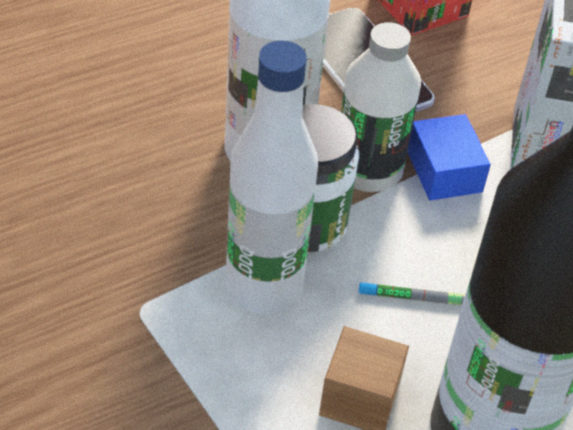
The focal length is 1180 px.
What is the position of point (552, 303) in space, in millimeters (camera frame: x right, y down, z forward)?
(148, 49, 663)

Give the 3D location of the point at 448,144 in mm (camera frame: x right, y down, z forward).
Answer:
(133, -58, 979)

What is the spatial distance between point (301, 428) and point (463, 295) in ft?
0.562

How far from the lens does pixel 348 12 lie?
1.128m

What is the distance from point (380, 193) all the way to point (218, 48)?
0.734ft

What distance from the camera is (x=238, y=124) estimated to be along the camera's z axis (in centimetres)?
95.9

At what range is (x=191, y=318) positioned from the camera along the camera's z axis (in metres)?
0.889

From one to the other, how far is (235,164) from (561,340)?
0.248m

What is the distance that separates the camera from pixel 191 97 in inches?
41.33

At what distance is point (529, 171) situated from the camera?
0.650 meters

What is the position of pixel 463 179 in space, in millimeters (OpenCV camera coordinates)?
(145, -29, 973)

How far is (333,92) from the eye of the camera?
41.94 inches

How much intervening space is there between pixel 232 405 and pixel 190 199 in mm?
200

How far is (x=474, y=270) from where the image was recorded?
717 millimetres

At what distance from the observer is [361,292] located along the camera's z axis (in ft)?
2.985

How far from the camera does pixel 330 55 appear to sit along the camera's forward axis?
1.086 metres

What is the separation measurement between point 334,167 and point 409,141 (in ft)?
0.524
